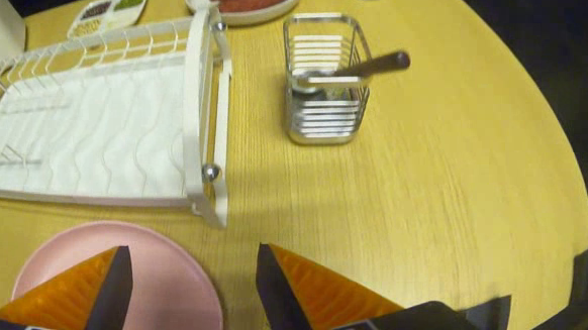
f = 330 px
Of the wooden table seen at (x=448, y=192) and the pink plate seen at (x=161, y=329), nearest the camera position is the pink plate.
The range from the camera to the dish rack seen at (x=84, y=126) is 0.336 m.
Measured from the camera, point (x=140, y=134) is 0.326 m away.
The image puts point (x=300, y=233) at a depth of 0.271 m.
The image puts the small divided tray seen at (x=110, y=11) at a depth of 0.463 m.
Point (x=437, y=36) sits 0.414 m from the camera.
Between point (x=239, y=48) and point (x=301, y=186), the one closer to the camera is point (x=301, y=186).
